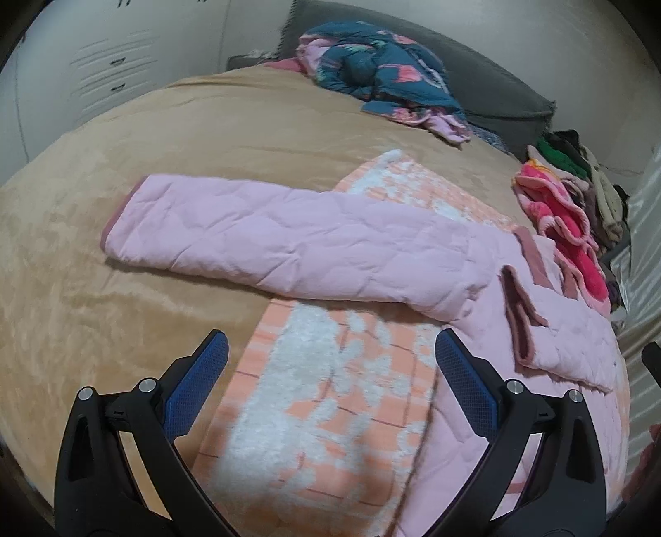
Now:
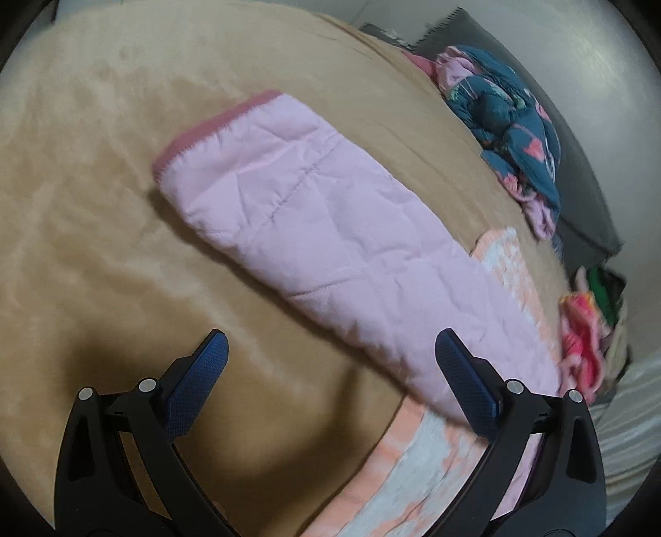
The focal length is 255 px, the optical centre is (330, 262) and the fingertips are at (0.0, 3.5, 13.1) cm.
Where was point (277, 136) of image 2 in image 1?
[149, 201]
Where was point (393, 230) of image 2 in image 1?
[223, 209]
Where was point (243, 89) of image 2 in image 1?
[131, 184]
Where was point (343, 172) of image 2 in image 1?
[188, 197]
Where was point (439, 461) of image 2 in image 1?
[330, 339]
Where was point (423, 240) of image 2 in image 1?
[250, 203]
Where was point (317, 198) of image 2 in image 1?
[174, 218]
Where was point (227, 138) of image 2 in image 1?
[125, 216]
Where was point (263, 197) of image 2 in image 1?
[149, 232]
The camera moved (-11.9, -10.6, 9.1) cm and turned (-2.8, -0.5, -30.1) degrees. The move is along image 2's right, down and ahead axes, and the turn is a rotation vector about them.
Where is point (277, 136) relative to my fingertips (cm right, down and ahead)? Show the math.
In image 1: (149, 201)
Lens distortion: too large to triangulate
Depth ≈ 16.5 cm
Right of the camera ≈ -3.9 cm
Down from the camera ≈ -9.1 cm
Offset = (right, down, depth) - fingertips = (-3.9, -9.1, 16.5) - (0.0, 3.5, 13.1) = (-3.9, -12.6, 3.4) cm
Between the fingers? no
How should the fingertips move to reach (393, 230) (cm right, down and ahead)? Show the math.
In image 1: (223, 209)
Lens distortion: too large to triangulate
Depth ≈ 18.4 cm
Right of the camera ≈ 4.7 cm
Down from the camera ≈ -2.4 cm
Offset = (right, down, depth) - fingertips = (4.7, -2.4, 18.4) - (0.0, 3.5, 13.1) = (4.7, -5.9, 5.3) cm
Between the fingers? no
